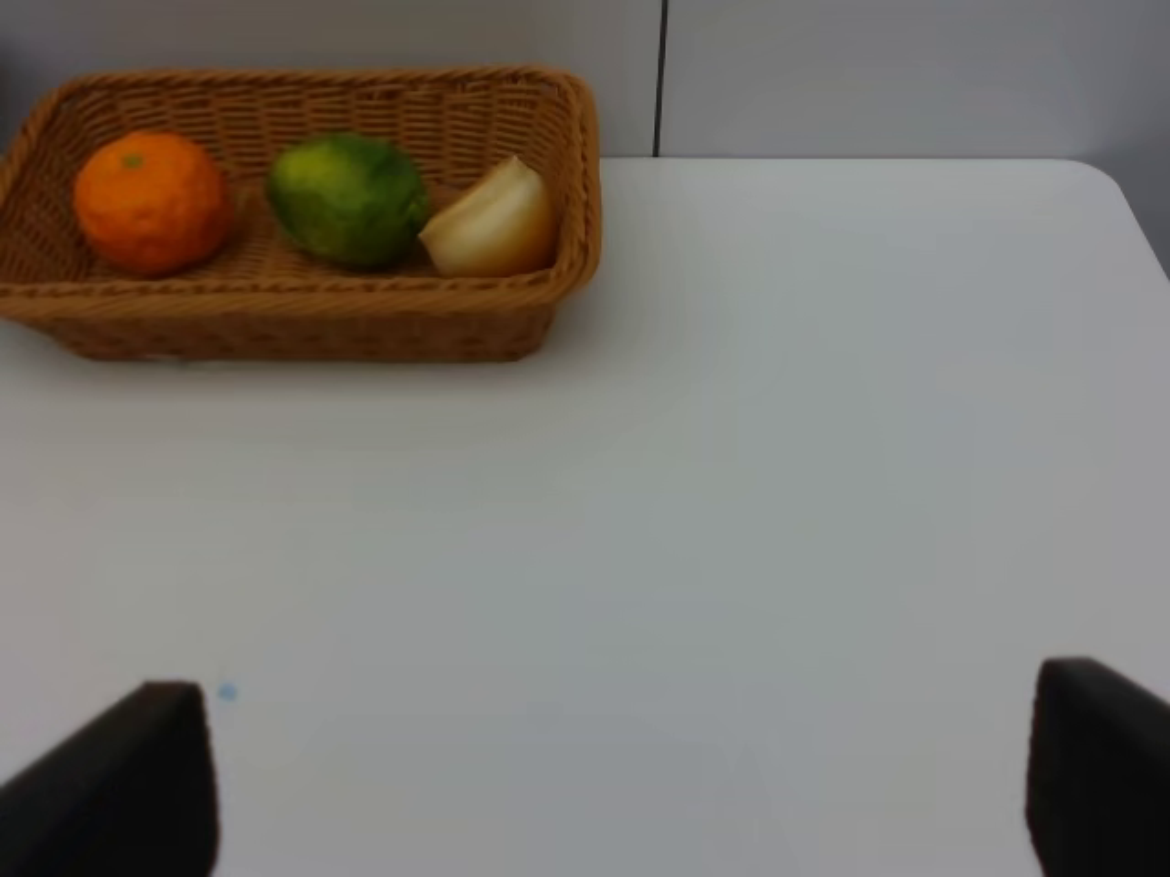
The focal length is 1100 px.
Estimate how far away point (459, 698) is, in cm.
41.6
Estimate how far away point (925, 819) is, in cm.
38.2
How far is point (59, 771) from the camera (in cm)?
9.6
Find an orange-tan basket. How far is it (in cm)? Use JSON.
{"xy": [262, 302], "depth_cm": 48.3}
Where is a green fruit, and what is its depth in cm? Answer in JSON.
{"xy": [348, 196], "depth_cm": 53.4}
